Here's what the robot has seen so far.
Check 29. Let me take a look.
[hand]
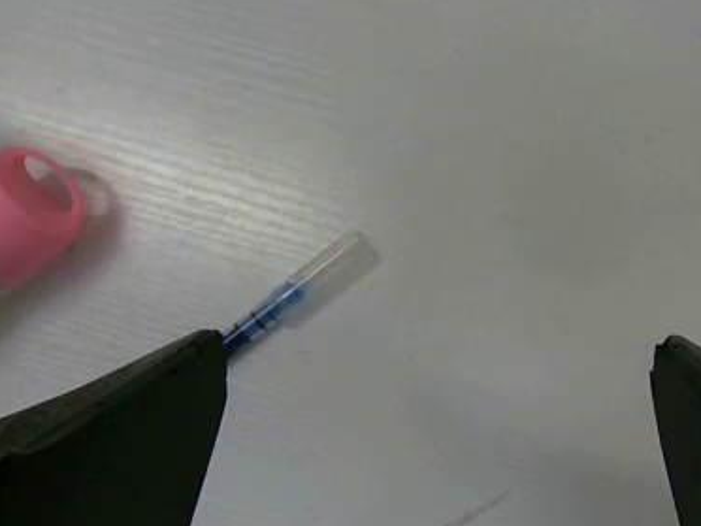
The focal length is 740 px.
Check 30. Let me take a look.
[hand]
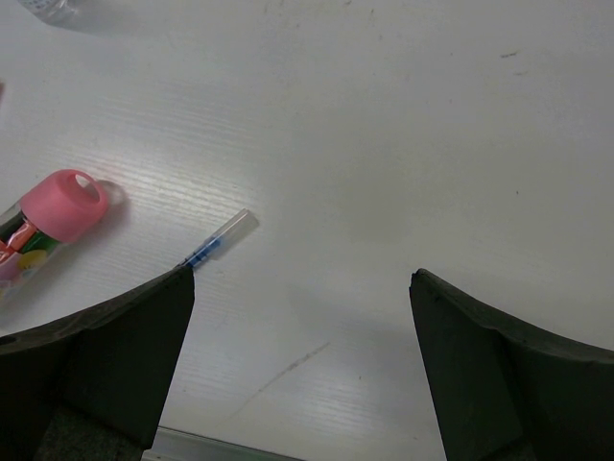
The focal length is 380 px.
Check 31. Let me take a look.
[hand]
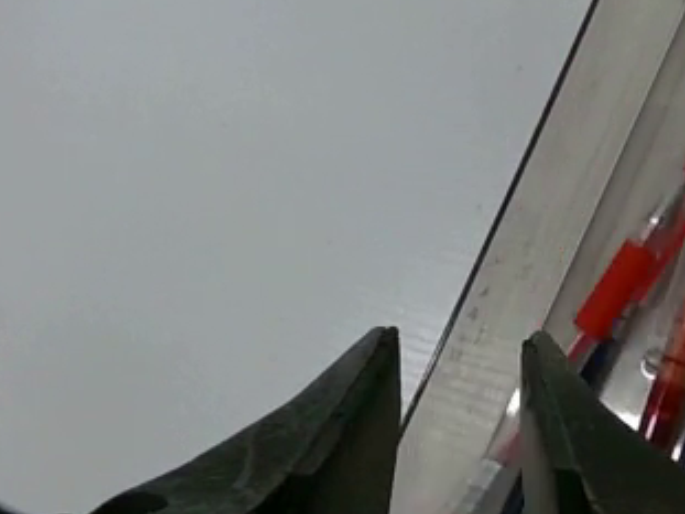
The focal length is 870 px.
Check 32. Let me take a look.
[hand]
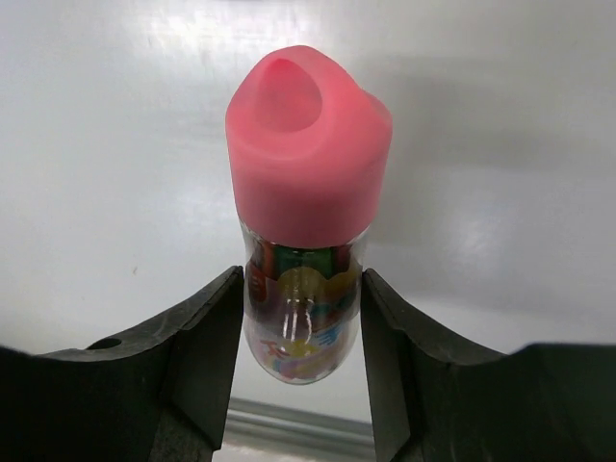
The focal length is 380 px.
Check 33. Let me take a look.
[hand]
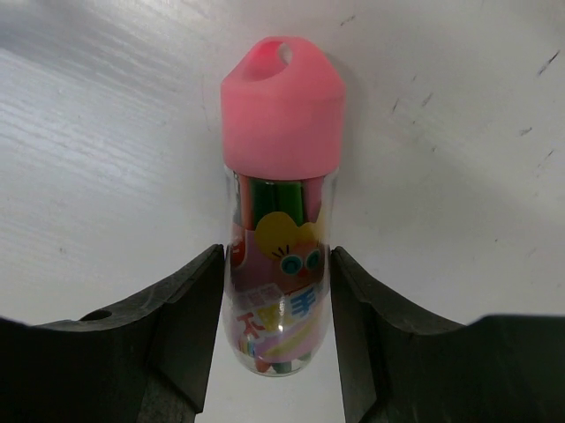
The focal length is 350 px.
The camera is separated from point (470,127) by 15.1 centimeters.
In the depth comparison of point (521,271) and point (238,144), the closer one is point (238,144).
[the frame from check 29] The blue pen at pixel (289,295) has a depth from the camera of 28.8 centimeters.
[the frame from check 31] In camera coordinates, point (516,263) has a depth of 27.5 centimeters.
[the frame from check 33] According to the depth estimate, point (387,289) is 9.6 centimeters from the camera.
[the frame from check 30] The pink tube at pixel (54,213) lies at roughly 24.2 centimeters from the camera.
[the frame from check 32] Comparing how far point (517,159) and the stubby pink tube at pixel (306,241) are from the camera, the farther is point (517,159).
